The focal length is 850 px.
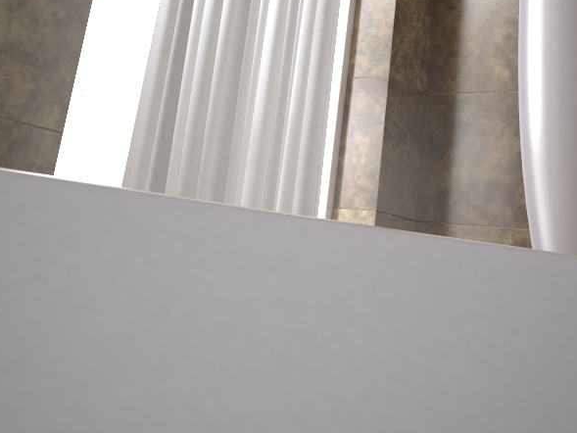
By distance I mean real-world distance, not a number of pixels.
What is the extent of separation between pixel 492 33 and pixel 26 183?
209cm

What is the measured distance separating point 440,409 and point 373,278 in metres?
0.07

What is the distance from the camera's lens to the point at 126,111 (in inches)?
107

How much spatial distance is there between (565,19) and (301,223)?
1442 mm

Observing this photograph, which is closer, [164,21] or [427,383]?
[427,383]

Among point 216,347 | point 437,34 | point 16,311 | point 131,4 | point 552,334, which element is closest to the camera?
point 16,311

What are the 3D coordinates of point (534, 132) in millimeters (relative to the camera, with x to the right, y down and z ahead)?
(524, -172, 1821)

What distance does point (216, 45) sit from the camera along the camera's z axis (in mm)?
1694

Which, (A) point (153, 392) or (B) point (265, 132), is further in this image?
(B) point (265, 132)

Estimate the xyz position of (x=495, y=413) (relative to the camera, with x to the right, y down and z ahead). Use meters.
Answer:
(0.10, 0.09, 0.45)

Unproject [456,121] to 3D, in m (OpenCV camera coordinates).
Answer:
(0.47, -0.26, 2.39)

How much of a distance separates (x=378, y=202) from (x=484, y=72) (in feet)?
1.55

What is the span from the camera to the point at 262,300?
45 cm

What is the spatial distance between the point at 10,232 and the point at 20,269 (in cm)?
2

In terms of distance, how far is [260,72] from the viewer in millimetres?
1862

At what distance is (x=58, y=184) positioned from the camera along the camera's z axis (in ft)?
1.45

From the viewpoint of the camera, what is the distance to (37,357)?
1.28 ft

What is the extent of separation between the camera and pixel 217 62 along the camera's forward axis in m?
1.71

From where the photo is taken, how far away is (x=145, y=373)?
0.41 m

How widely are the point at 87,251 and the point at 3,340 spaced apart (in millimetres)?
58

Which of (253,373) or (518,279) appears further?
(518,279)

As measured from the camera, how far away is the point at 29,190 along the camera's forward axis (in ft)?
1.42

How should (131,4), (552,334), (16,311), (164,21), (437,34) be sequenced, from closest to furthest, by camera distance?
(16,311) < (552,334) < (164,21) < (437,34) < (131,4)
